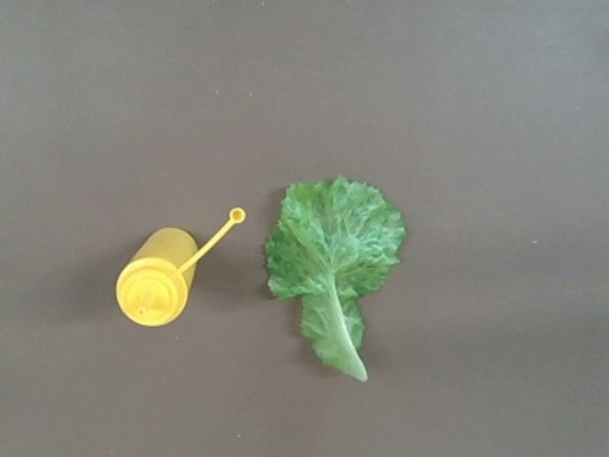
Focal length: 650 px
If you measured straight from the spot at (x=32, y=215) to the spot at (x=17, y=372) with a ruler, what would you get? (in centimetres) A rough figure will do.
15
Give me the depth of the spot at (x=574, y=394). (in centimetres) A rough figure will do.
62
Please tell me the depth of the spot at (x=32, y=215) as seen from the camera. (in centimetres) A rough figure will do.
54
How far into the scene is the spot at (x=17, y=372), counting from the camera? (in centimetres) A rough figure will do.
56
